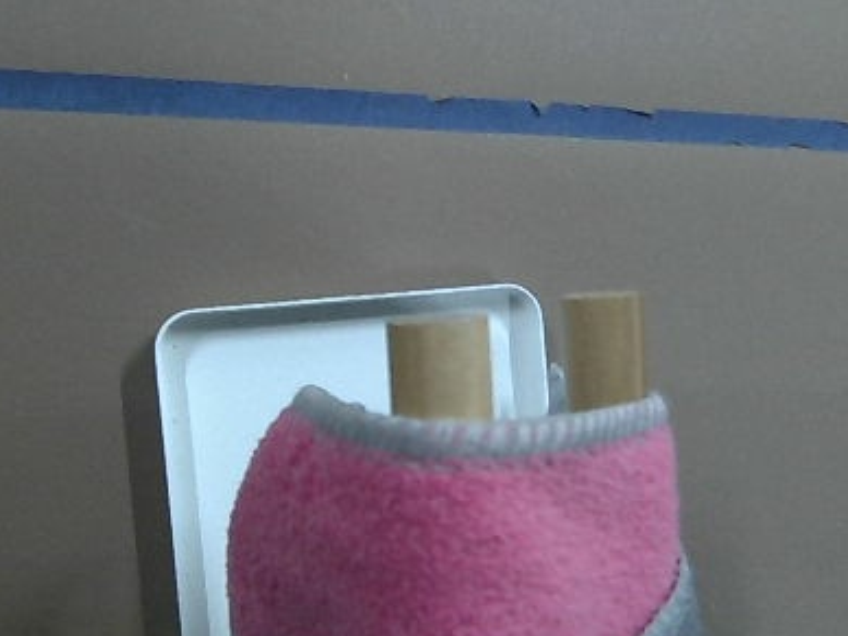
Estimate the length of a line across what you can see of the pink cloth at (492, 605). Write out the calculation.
Real span: about 7.1 cm
Edges: (233, 597), (654, 610)
Apparent span = sqrt((654 - 233)^2 + (610 - 597)^2) = 421 px
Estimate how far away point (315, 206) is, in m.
0.28
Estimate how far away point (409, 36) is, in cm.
28.2
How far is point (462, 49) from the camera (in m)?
0.29
